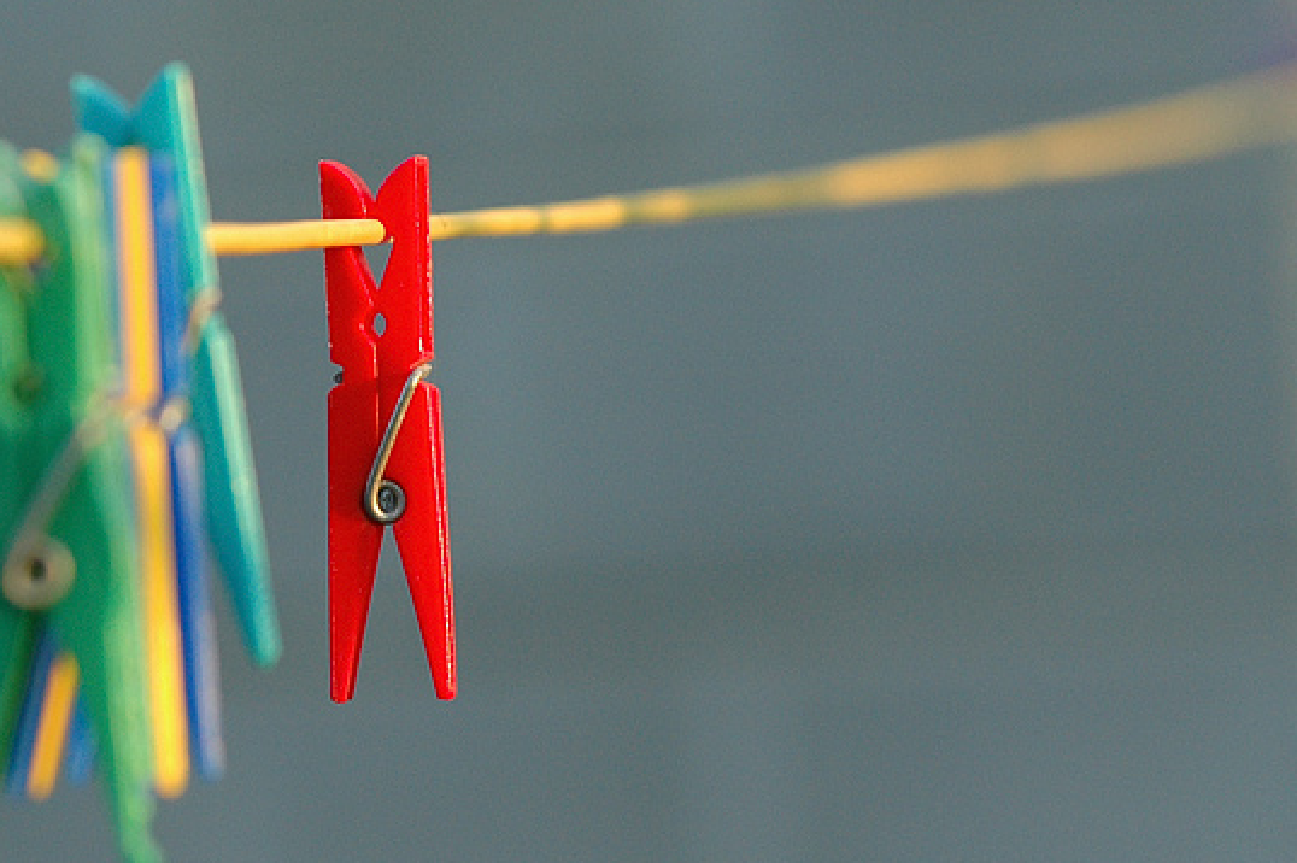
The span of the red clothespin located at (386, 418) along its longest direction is 6.3 cm.
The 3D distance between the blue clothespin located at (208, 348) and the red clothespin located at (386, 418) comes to 2.8 cm.
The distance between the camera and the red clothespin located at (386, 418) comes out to 41.7 cm.
